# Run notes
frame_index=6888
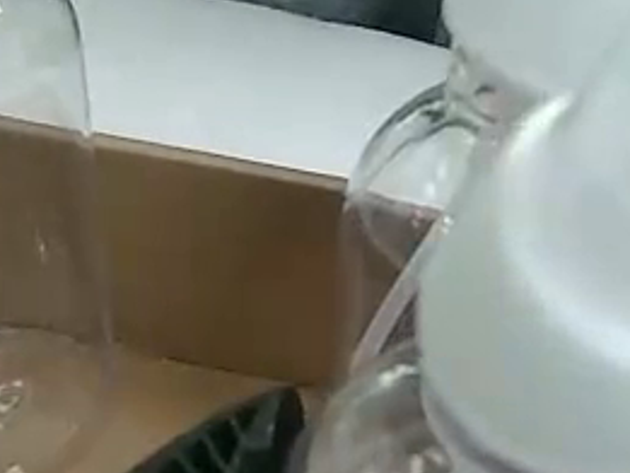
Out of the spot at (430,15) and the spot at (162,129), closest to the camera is the spot at (162,129).
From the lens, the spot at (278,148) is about 29 centimeters away.
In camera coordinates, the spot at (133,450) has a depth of 22 centimeters.
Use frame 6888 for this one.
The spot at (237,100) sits 31 centimeters from the camera.
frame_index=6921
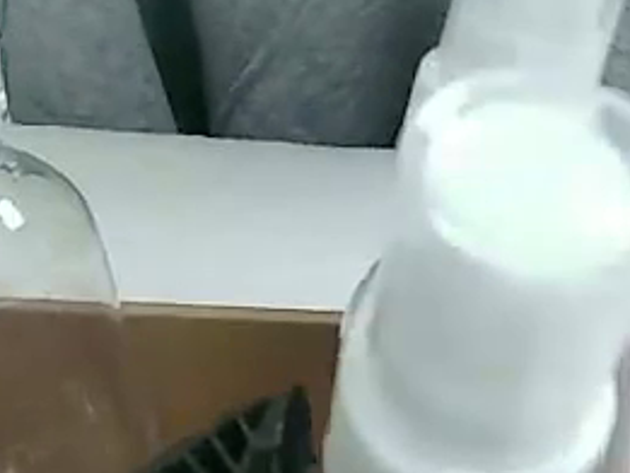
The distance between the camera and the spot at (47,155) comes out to 39 centimeters.
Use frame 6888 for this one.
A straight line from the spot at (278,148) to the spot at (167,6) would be 8 centimeters long.
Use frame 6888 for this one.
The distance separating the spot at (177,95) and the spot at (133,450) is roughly 12 centimeters.
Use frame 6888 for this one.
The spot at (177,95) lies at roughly 31 centimeters from the camera.
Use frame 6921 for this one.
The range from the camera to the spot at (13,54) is 40 centimeters.
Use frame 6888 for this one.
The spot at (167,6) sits 35 centimeters from the camera.
